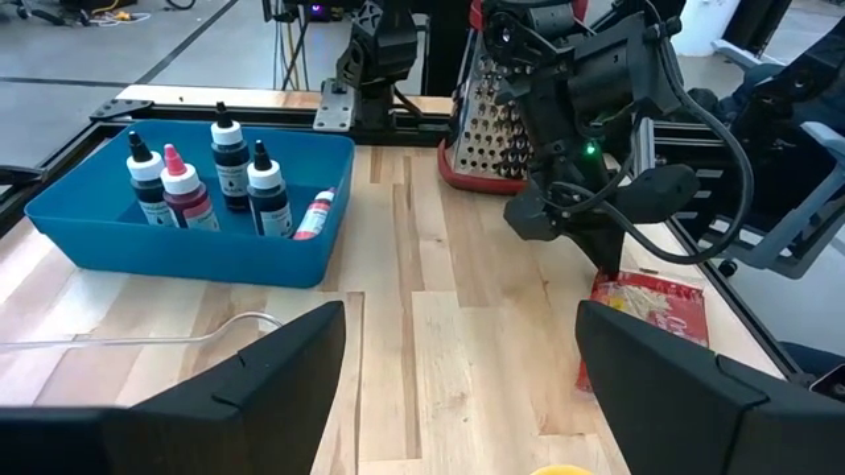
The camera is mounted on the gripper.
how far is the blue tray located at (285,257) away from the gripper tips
The fingertips are 0.287 m from the blue tray located at (285,257).

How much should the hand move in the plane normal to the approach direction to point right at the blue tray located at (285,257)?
Aligning the claw with the blue tray located at (285,257) in the tool frame takes 0.131 m left and 0.083 m down.

